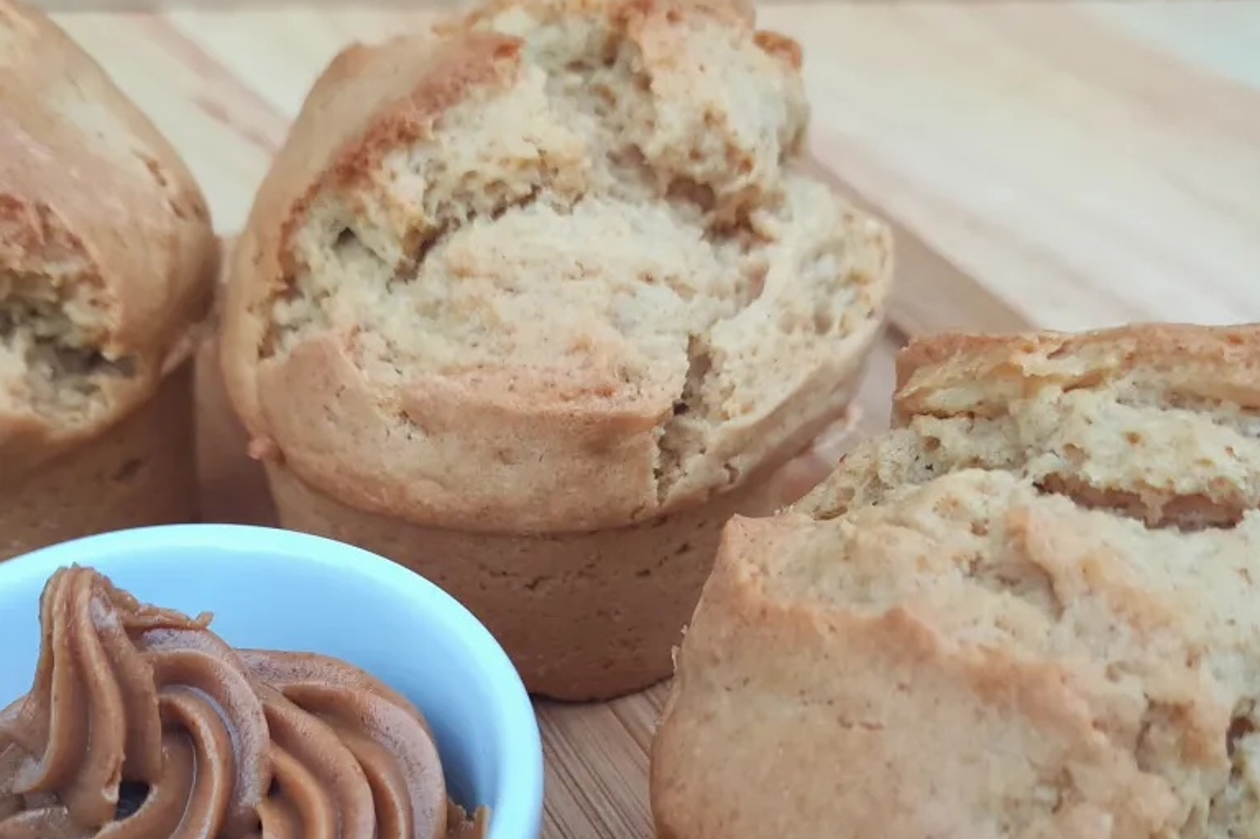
(1) Compare the depth of the muffin @ (552, 316) and point (930, 222); which is closer to the camera?
Solution: The muffin @ (552, 316)
(2) Camera distance of point (441, 183)? [cm] A rough figure will do.
Solution: 26 centimetres
(3) How far away does point (478, 429) sit from the point where this was shot? [cm] A rough figure will do.
Solution: 25 centimetres
(4) Where along the depth axis is point (133, 445), counting from the camera? [cm] A rough figure will do.
Solution: 28 centimetres
